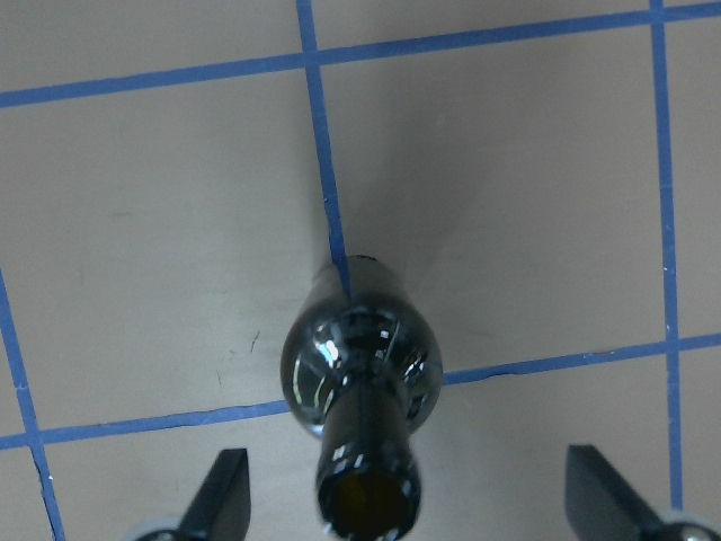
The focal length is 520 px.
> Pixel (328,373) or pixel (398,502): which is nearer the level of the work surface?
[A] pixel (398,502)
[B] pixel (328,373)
B
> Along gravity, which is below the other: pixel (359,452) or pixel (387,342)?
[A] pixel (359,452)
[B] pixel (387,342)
B
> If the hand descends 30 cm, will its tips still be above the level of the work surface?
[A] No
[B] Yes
A
